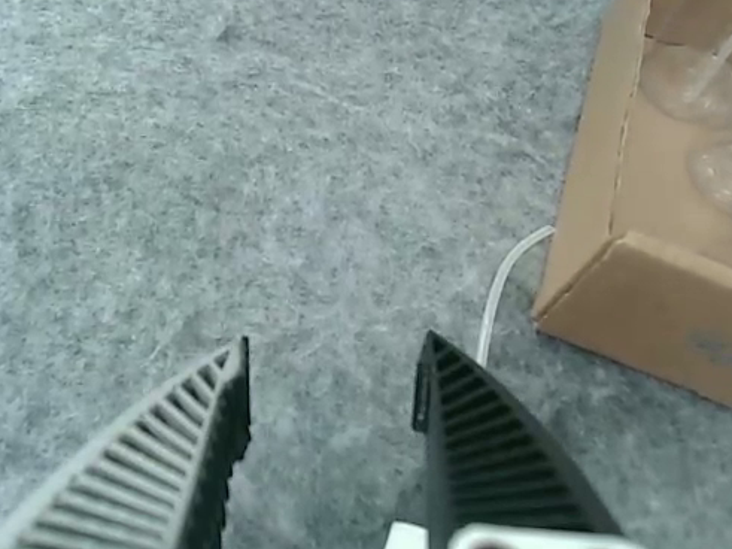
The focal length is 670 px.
In the real scene, the surface at (x=720, y=399) and the surface at (x=158, y=245) are separated by 16cm, point to point.
The surface at (x=680, y=470) sits 18cm from the camera.
The range from the camera to the surface at (x=261, y=411) is 18cm.
In terms of distance to the camera, between the surface at (x=422, y=60) and the surface at (x=720, y=399) the larger belongs to the surface at (x=422, y=60).
The surface at (x=613, y=419) lies at roughly 18cm from the camera.
The vector from the surface at (x=613, y=419) to the surface at (x=422, y=60) has a length of 13cm.
